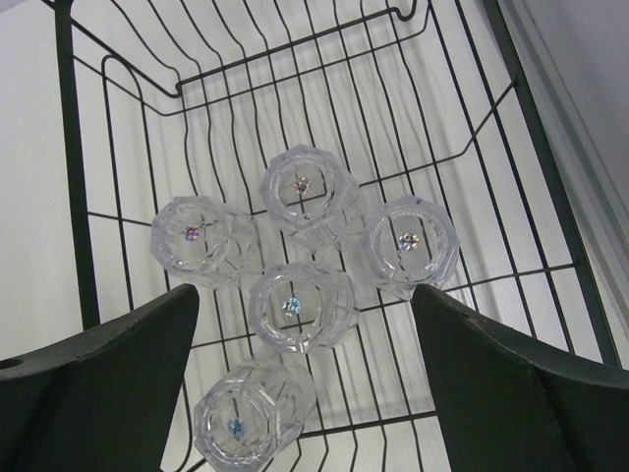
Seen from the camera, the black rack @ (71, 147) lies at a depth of 29 centimeters.
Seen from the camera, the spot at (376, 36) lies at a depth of 40 centimeters.
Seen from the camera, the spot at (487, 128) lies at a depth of 37 centimeters.
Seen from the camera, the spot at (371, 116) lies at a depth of 39 centimeters.
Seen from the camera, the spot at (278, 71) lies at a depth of 42 centimeters.
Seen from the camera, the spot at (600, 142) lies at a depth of 34 centimeters.
